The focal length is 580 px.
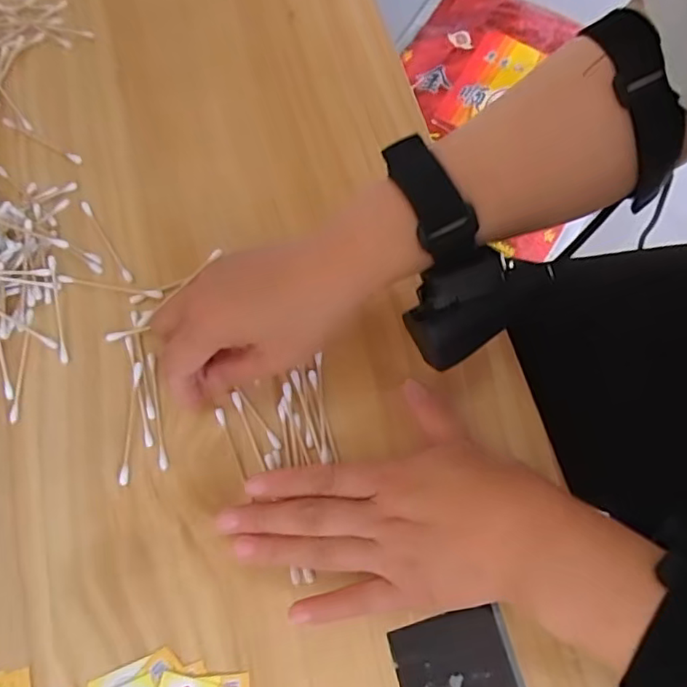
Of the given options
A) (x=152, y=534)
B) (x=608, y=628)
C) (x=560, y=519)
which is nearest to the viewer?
(x=608, y=628)

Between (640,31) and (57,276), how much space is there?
1.147 feet

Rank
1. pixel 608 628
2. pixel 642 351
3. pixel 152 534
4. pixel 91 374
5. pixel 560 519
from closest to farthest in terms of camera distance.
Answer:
1. pixel 608 628
2. pixel 560 519
3. pixel 152 534
4. pixel 91 374
5. pixel 642 351

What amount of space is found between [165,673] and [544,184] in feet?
0.998

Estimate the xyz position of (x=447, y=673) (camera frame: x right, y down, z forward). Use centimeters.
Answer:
(5.2, 16.7, 29.4)

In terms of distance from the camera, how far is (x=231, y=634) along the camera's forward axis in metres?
0.301

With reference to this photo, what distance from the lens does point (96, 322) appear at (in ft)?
1.198

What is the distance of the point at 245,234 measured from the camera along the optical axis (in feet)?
1.325

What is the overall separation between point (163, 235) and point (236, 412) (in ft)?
0.454

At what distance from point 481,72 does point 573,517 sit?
102.8cm

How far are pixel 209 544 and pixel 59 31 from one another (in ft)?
1.346

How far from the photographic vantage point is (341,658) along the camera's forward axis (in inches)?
11.66

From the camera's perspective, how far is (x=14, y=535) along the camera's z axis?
324 millimetres

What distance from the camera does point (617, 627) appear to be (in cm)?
22.0

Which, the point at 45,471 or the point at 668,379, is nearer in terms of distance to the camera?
the point at 45,471

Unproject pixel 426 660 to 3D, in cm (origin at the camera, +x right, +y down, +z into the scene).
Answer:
(4.2, 16.1, 29.6)

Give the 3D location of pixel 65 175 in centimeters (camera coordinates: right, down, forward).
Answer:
(-19.4, -11.8, 40.6)

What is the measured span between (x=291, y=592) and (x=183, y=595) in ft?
0.190

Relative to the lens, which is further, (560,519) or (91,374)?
(91,374)

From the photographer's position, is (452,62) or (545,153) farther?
(452,62)

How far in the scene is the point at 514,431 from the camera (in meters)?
0.340

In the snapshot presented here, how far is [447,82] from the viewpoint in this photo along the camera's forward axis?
3.583 feet

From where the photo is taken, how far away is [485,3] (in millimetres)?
1144
